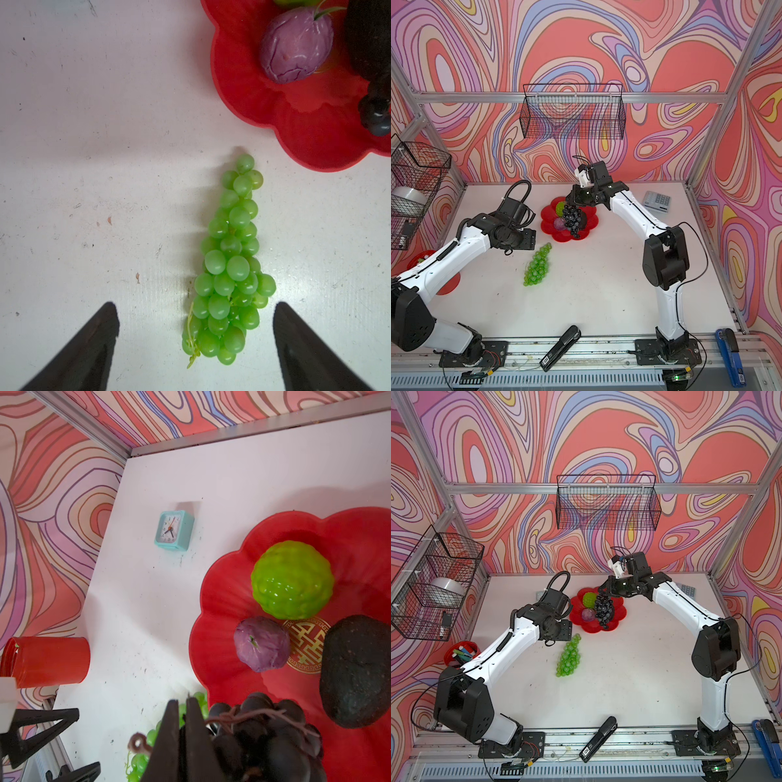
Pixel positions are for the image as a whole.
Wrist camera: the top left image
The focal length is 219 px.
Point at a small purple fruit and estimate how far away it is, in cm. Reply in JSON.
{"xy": [295, 48], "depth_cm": 17.9}
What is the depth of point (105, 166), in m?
0.224
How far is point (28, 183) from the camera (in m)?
0.221
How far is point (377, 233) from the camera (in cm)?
24.3
